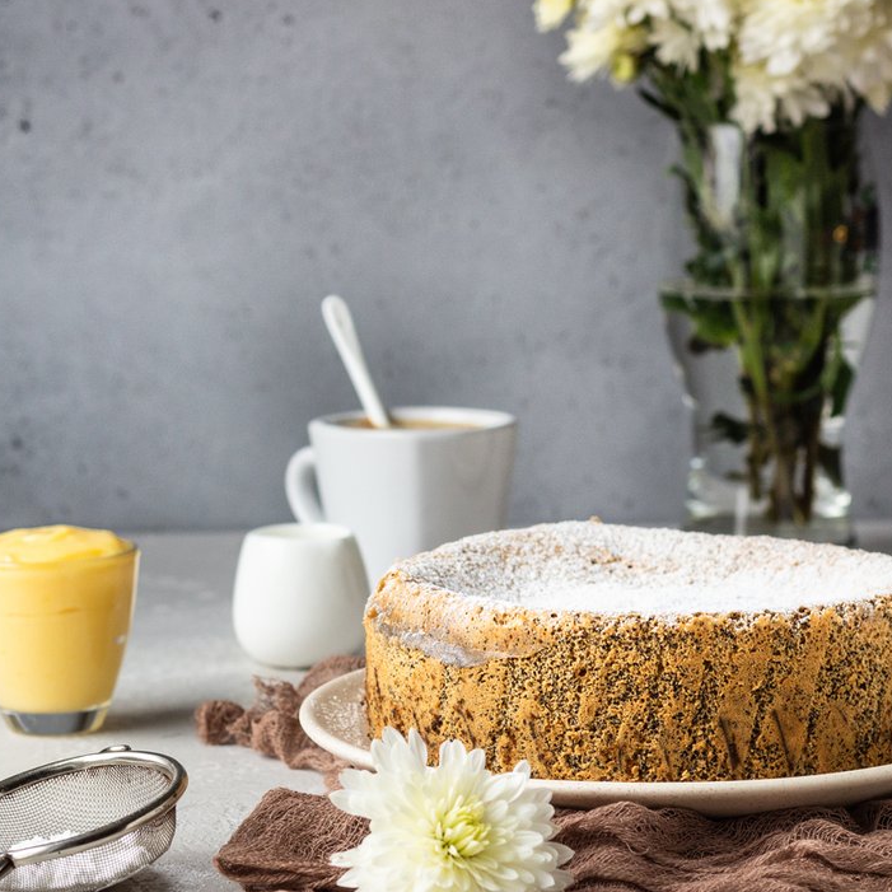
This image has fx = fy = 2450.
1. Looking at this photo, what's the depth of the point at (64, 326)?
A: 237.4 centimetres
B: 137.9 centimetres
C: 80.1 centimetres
B
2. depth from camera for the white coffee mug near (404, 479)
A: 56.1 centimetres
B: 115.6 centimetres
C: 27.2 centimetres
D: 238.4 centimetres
B
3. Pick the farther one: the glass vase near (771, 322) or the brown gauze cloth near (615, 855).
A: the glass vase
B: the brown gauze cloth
A
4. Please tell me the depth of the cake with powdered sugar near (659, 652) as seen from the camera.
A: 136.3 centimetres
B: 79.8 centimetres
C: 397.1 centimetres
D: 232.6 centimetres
B
